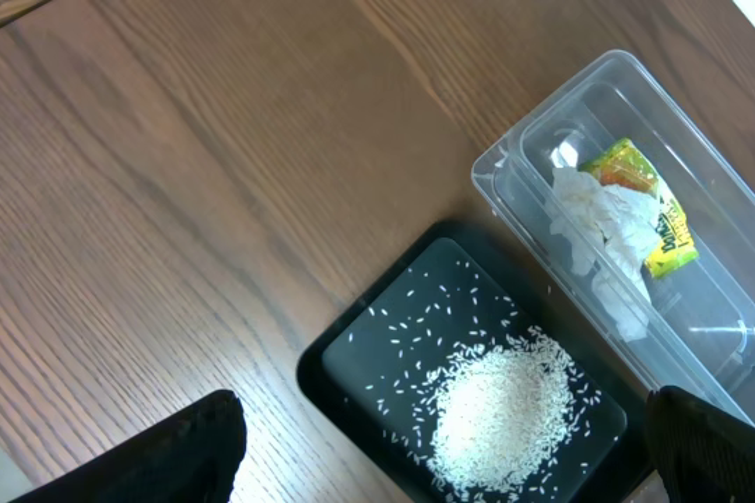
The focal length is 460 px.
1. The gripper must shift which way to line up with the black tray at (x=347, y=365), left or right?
left
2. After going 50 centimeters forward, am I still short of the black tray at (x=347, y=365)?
no
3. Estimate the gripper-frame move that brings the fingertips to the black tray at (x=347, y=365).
left: 8.1 centimeters; down: 18.7 centimeters; forward: 23.7 centimeters
